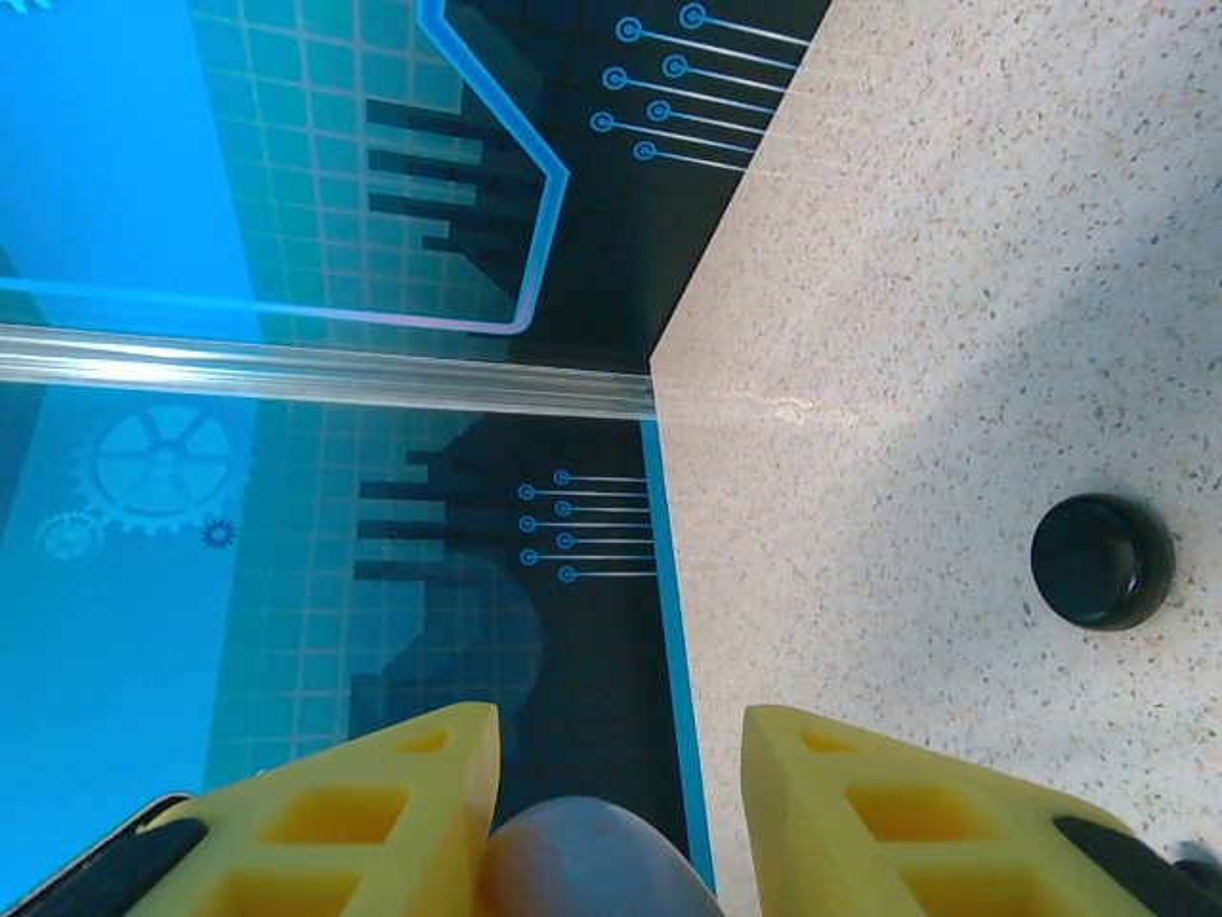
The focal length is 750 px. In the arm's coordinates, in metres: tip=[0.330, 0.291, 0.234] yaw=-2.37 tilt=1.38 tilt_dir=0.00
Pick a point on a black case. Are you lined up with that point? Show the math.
Black case: at (1102, 560)
Where the gripper would land, going straight down: right of the picture
Gap right in the picture ≈ -0.110 m
Gap up in the picture ≈ 0.049 m
Picture right, in the arm's axes = (cos(yaw), sin(yaw)) = (cos(-2.37), sin(-2.37)) = (-0.717, -0.697)
Picture up, in the arm's axes = (-sin(yaw), cos(yaw)) = (0.697, -0.717)
Move = gap right × picture right + gap up × picture up = -0.110 × (-0.717, -0.697) + 0.049 × (0.697, -0.717) = (0.113, 0.042) m
Goal = tip + move = (0.330, 0.291) + (0.113, 0.042) = (0.443, 0.333) m
Length of the move = √(0.113² + 0.042²) = 0.121 m
Lined up (within 0.02 m)? 0.121 ≥ 0.02, so no
